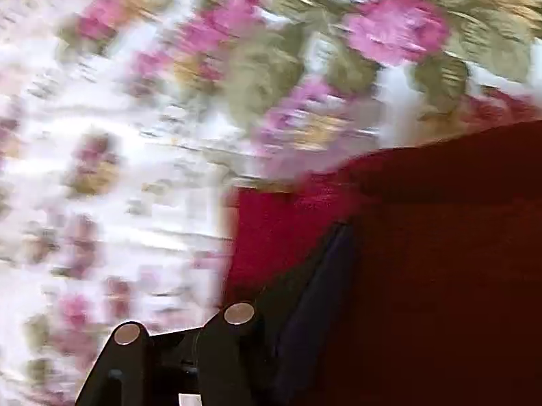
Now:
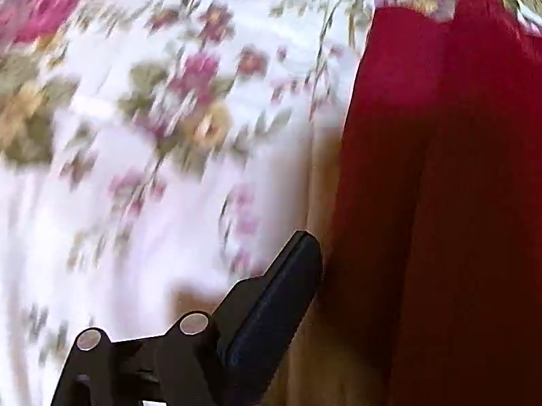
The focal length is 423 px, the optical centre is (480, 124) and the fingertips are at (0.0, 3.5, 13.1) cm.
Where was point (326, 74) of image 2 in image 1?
[193, 297]
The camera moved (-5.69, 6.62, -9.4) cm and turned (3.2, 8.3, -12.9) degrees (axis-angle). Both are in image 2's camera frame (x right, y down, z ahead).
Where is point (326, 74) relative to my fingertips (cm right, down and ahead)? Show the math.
Same point in image 1: (193, 297)
Lens distortion: too large to triangulate
Depth by eye ≈ 18.9 cm
Right of the camera ≈ -7.3 cm
Down from the camera ≈ -2.4 cm
From the fingertips = (right, down, depth) - fingertips = (-7.3, -2.4, 18.9) - (0.0, 3.5, 13.1) = (-7.3, -5.9, 5.8) cm
Between the fingers? no
